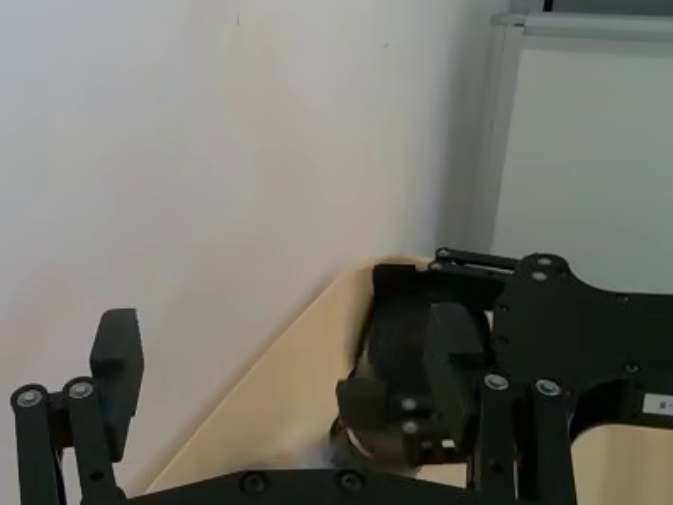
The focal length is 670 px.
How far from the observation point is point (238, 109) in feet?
1.04

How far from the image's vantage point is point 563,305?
242 mm

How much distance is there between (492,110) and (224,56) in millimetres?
456

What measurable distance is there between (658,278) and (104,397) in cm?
64.8

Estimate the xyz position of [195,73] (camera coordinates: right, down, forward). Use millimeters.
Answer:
(-60, -76, 282)

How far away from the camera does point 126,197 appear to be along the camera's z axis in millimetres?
258

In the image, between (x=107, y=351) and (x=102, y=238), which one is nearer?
(x=107, y=351)

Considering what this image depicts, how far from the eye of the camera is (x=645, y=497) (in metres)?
0.39

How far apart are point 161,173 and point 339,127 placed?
181 millimetres

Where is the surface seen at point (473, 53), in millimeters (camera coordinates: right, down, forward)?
(137, -201, 698)

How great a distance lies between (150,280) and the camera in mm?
283

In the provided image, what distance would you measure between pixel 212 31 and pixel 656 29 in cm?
46.8

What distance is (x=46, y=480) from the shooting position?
134 millimetres

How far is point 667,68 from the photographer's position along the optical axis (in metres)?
0.62

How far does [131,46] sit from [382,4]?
248mm

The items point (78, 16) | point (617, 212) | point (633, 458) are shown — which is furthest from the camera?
point (617, 212)

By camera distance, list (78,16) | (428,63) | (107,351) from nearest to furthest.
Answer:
(107,351) → (78,16) → (428,63)

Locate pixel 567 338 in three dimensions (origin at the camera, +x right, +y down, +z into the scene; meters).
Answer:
(0.076, 0.028, 0.229)

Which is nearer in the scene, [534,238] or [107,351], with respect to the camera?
[107,351]

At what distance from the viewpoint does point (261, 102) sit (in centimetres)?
33.7

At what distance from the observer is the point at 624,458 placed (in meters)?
0.43

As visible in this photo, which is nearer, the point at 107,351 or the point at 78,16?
the point at 107,351

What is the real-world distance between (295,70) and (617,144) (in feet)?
1.35
